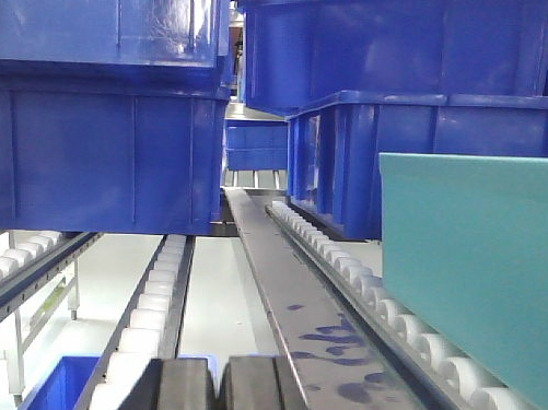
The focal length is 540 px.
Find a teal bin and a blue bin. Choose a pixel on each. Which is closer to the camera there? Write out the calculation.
Teal bin: pixel (476, 226), depth ≈ 26.2 cm
Blue bin: pixel (311, 49), depth ≈ 87.5 cm
Depths: 26.2 < 87.5
Closer: teal bin
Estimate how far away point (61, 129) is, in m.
0.593
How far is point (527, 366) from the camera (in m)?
0.231
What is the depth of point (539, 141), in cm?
61.8
